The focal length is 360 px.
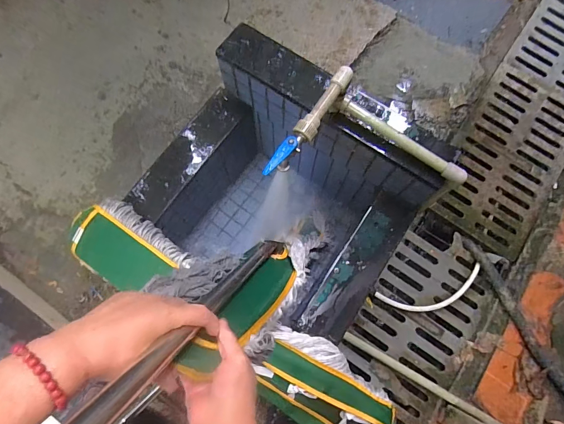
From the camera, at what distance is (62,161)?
4.021ft

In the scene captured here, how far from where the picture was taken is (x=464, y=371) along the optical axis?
44.00 inches

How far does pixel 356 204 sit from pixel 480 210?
0.470 m

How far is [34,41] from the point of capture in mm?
1357

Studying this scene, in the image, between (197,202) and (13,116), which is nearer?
(197,202)

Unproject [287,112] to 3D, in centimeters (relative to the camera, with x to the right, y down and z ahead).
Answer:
(1.4, -24.1, 86.6)

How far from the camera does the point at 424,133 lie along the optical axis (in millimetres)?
1273

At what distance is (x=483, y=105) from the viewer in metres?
1.317

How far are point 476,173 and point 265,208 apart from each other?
771mm

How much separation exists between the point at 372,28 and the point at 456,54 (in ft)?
1.125

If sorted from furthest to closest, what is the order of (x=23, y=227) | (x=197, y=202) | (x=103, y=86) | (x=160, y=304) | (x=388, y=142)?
(x=103, y=86) → (x=23, y=227) → (x=197, y=202) → (x=388, y=142) → (x=160, y=304)

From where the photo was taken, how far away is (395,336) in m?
1.147

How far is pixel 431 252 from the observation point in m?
1.216

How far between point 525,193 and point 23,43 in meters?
1.931

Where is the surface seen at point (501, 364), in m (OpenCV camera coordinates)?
(0.690, 0.478, 1.125)

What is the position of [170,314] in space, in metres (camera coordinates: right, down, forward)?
(-0.110, 0.102, 0.355)

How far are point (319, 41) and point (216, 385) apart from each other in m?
1.294

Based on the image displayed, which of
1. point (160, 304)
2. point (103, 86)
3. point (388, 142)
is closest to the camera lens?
point (160, 304)

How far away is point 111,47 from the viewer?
1344mm

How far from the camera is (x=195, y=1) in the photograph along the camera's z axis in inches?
54.99

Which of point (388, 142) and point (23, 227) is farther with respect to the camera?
point (23, 227)

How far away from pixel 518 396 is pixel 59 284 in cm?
146.2
